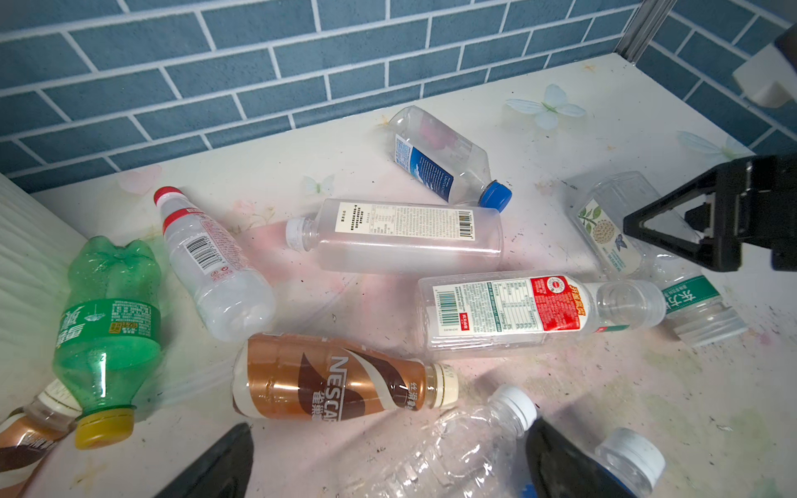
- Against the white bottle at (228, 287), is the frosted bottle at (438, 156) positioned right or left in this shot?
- right
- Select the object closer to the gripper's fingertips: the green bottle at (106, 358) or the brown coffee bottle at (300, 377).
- the brown coffee bottle
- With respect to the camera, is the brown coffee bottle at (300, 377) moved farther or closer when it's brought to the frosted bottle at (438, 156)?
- farther
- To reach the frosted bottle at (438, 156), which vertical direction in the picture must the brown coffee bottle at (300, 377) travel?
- up
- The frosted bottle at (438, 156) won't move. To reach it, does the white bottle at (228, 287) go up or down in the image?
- up
